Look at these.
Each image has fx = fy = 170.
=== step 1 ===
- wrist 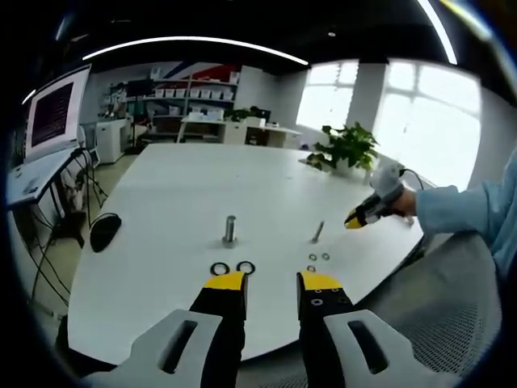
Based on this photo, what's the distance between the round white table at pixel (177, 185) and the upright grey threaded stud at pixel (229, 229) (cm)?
31.1 centimetres
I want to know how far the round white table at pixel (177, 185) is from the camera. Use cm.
51.9 centimetres
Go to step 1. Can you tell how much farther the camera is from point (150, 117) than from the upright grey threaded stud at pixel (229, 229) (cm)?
313.1 centimetres
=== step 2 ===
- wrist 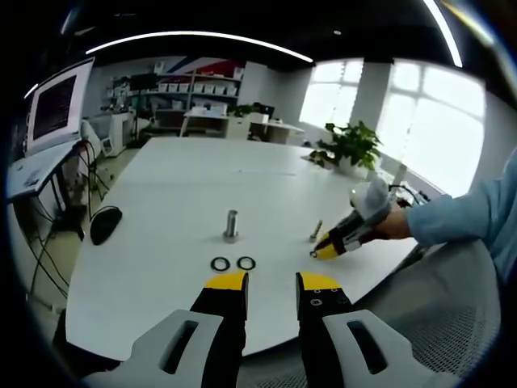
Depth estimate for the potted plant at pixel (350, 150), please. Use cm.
89.7 centimetres
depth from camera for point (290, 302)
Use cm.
25.1 centimetres
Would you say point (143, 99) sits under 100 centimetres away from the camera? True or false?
False
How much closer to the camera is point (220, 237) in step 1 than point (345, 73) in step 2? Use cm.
227.9 centimetres
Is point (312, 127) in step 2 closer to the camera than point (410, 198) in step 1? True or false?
False
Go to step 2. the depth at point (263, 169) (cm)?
76.7 centimetres
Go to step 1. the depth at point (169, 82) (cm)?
390.7 centimetres
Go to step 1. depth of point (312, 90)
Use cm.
370.7 centimetres
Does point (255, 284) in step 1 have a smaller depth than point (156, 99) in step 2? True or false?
True
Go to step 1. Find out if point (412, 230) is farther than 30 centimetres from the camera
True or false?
True
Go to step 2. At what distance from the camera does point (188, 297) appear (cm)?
21.5 centimetres
